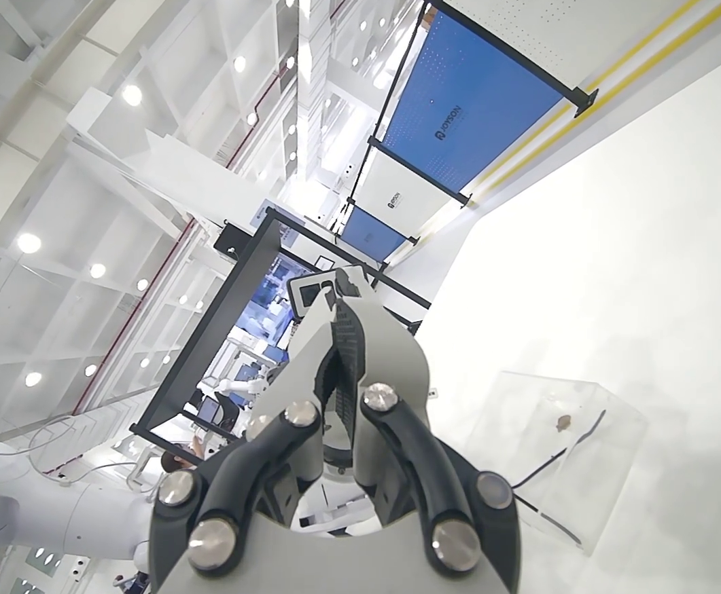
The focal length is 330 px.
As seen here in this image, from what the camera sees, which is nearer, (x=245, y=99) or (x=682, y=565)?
(x=682, y=565)

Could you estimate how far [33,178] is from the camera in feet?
6.454

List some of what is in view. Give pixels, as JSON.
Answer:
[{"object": "clear plastic box", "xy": [558, 409]}, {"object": "dark wire", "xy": [543, 466]}]

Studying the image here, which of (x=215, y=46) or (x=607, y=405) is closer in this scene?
(x=607, y=405)

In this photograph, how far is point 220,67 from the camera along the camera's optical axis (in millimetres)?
3525

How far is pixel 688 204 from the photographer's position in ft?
0.787

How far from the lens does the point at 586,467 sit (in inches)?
8.49

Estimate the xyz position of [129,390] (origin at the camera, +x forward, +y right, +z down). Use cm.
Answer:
(442.1, -318.8, 128.3)

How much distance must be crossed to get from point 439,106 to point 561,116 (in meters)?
0.576

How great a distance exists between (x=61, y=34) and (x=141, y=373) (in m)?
3.945

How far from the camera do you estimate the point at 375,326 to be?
0.320ft

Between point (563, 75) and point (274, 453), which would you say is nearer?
point (274, 453)

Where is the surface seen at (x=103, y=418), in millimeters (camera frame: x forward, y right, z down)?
(3864, -3132, 1483)

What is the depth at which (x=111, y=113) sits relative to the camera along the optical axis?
215.0 centimetres

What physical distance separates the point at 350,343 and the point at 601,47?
1735 millimetres

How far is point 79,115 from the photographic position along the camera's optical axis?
202.7 cm

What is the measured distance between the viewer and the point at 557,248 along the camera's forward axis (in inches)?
14.69

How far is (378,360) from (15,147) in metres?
3.028
